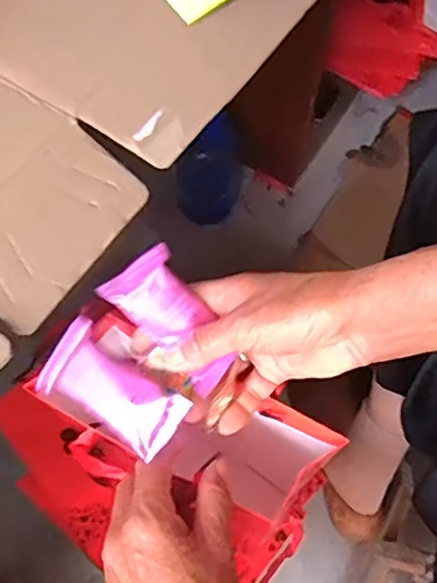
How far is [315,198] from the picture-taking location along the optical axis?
0.984m

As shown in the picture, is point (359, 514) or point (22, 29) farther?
point (359, 514)

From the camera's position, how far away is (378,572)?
0.734 metres

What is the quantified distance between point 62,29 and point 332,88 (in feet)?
1.742

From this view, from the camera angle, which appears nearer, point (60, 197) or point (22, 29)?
point (60, 197)

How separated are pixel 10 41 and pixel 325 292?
1.015 feet

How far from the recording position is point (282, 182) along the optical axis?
98.1cm

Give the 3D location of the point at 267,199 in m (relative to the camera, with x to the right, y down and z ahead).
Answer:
(0.079, -0.148, 0.982)

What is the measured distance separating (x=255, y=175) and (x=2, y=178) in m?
0.624

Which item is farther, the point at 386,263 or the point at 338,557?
the point at 338,557

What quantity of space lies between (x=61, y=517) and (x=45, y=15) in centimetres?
47.3

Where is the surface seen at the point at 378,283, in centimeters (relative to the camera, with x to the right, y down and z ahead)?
(8.3, -0.4, 31.6)

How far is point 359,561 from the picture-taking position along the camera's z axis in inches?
29.29

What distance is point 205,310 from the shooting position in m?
0.372

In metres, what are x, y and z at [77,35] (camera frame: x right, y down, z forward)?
(-0.105, -0.191, 0.466)

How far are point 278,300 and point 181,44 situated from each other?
0.805 ft

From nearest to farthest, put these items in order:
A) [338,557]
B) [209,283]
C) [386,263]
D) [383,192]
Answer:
[386,263]
[209,283]
[338,557]
[383,192]

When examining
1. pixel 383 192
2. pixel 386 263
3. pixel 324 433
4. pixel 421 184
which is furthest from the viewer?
pixel 383 192

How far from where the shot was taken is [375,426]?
0.654m

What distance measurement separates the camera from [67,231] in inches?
16.35

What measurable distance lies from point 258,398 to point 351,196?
65.3 cm

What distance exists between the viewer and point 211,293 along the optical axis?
376 mm

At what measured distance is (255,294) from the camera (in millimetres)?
343
